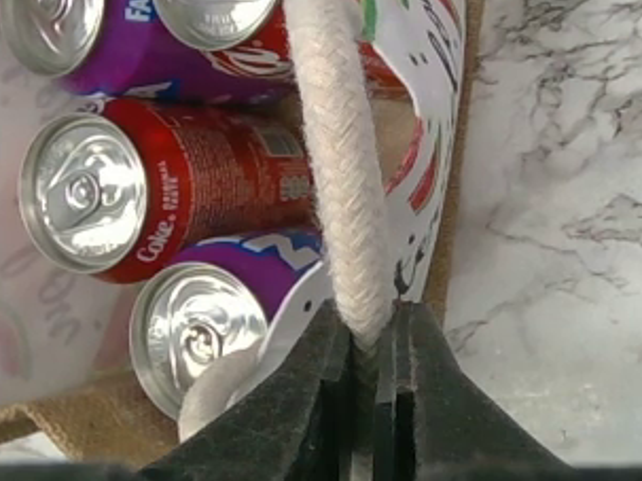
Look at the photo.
Question: How wide is the red beverage can at column 143, row 179 where the fingers would close on it?
(A) 5.1 centimeters
(B) 19.4 centimeters
(C) 9.9 centimeters
Answer: A

Question: How far apart, point to point, are the red beverage can at column 143, row 179 and the purple can at column 81, row 24?
(A) 3.7 centimeters
(B) 2.4 centimeters
(C) 5.6 centimeters
Answer: C

Question: From the image, estimate how long the red beverage can at column 143, row 179 really is.
(A) 11.2 centimeters
(B) 21.6 centimeters
Answer: A

